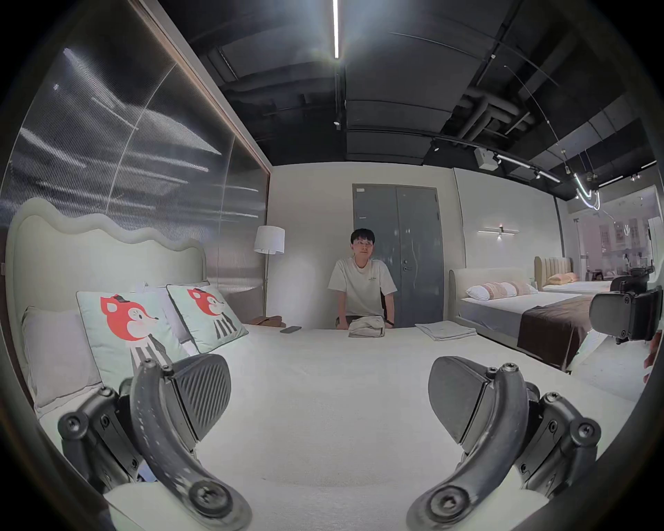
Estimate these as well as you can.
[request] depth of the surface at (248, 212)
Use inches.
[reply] approx. 94.2 inches
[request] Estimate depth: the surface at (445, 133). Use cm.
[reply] approx. 276.3 centimetres
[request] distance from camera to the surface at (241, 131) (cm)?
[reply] approx. 185.9 centimetres
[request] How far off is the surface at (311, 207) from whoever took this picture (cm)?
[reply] approx. 292.8 centimetres
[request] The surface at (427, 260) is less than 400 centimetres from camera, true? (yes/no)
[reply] yes
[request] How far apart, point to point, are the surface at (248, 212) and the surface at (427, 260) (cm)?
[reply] approx. 268.8 centimetres
